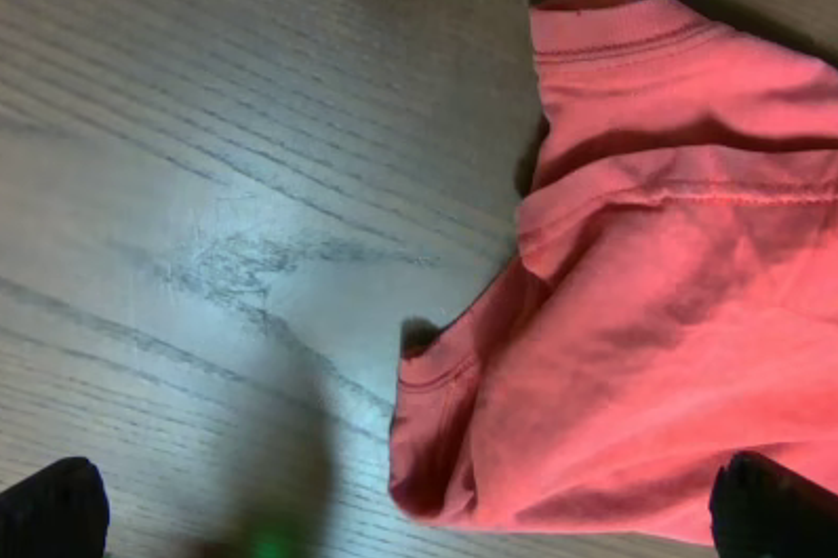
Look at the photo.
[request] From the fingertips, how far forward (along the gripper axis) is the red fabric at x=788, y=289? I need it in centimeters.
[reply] 14.3cm
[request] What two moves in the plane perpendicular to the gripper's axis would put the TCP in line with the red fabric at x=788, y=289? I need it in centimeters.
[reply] right 13.6cm, down 4.8cm
